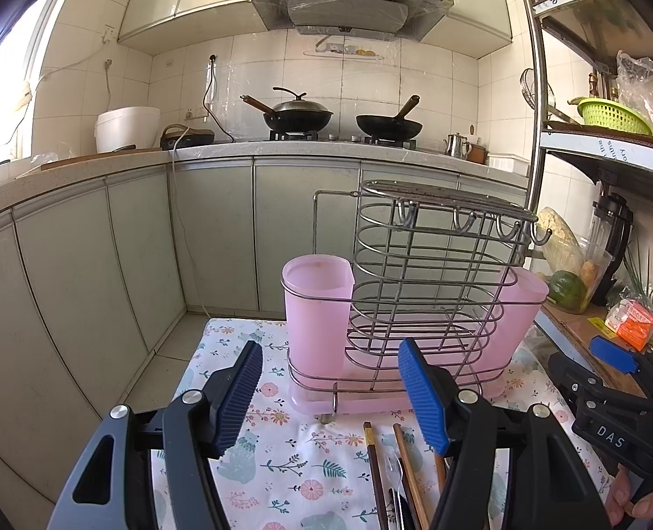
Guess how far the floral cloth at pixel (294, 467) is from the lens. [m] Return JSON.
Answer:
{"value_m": 0.202}
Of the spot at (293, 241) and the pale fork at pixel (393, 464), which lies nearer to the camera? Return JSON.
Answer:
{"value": "pale fork at pixel (393, 464)"}
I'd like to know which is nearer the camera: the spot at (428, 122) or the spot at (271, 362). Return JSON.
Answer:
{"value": "spot at (271, 362)"}
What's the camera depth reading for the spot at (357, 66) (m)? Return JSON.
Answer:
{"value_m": 1.208}
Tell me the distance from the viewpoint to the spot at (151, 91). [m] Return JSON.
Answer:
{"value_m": 1.196}
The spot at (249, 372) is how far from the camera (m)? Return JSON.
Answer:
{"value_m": 0.096}
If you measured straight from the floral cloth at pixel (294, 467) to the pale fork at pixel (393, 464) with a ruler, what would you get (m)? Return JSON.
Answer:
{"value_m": 0.097}
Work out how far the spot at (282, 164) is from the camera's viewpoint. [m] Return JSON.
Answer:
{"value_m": 0.919}
